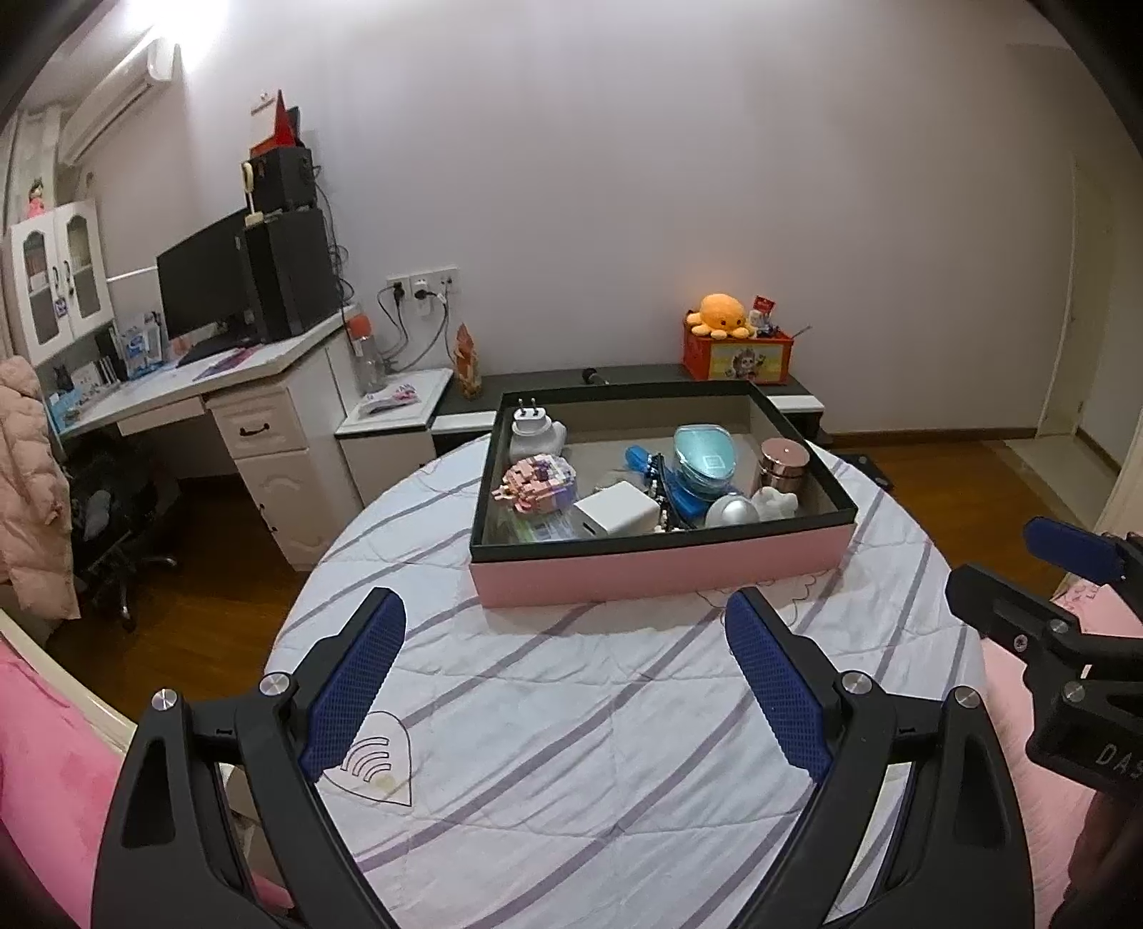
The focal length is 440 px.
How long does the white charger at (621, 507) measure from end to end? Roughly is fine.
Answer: 6 cm.
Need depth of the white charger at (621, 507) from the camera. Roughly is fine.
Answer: 29 cm.
